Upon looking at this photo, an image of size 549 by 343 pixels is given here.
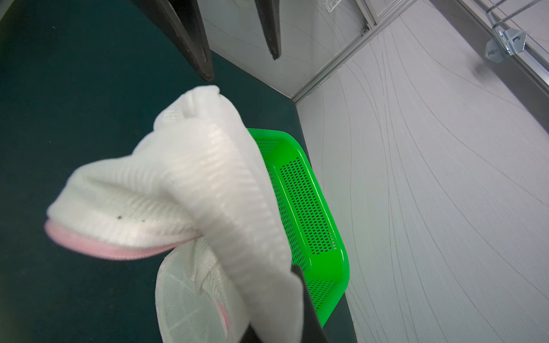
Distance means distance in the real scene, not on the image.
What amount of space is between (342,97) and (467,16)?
368mm

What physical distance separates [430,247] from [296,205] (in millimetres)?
349

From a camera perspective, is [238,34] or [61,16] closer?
[61,16]

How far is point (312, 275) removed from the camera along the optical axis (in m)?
0.51

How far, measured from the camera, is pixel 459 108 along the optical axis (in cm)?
48.3

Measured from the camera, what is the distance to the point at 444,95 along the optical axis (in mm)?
510

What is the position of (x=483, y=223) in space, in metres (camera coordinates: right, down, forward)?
(0.447, 0.118, 0.425)

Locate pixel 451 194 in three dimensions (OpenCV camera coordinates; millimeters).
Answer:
(415, 64, 469)

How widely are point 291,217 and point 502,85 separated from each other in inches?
22.61

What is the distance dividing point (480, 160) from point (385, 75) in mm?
352

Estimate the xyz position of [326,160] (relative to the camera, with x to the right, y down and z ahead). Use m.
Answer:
(0.171, -0.022, 0.740)

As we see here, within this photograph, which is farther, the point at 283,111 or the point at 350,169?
the point at 283,111

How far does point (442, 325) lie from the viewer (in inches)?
17.50

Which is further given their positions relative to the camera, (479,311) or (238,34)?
(238,34)

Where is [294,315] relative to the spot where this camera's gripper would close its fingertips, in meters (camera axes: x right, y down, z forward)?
(0.004, -0.005, -0.032)

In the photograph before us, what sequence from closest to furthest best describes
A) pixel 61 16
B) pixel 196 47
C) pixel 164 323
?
pixel 196 47, pixel 164 323, pixel 61 16

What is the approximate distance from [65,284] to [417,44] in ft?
2.93

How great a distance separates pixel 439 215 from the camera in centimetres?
48.1

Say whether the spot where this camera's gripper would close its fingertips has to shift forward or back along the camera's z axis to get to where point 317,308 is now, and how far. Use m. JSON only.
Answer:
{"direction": "forward", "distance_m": 0.295}

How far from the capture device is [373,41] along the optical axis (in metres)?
0.69

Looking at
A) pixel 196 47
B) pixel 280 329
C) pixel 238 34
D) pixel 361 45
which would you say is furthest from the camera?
pixel 361 45

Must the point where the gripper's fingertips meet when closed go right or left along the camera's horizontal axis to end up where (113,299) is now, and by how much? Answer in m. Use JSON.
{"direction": "left", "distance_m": 0.220}

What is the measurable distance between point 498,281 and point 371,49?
695 mm

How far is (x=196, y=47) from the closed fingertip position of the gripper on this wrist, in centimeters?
14.1

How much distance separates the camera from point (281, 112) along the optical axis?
78.1cm

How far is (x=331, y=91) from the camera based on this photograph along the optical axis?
795 millimetres

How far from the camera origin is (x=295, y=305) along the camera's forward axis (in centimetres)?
6.6
